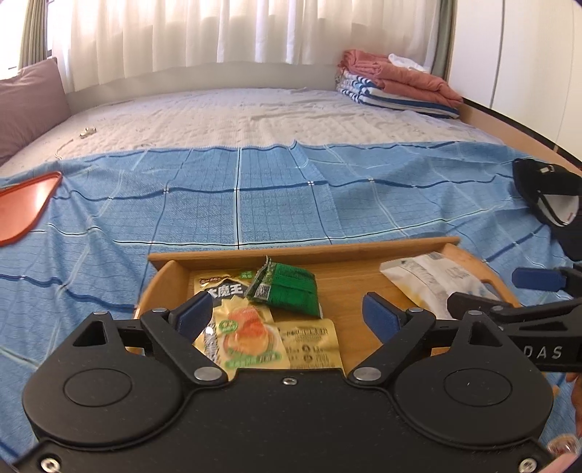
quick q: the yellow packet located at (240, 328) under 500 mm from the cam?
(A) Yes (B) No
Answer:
(A) Yes
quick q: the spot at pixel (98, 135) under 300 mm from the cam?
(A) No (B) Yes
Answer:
(A) No
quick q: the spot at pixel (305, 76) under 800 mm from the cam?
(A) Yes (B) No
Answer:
(B) No
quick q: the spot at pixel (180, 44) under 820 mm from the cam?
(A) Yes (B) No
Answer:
(B) No
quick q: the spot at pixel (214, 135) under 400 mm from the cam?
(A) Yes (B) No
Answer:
(B) No
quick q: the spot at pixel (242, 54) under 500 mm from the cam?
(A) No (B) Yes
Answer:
(A) No
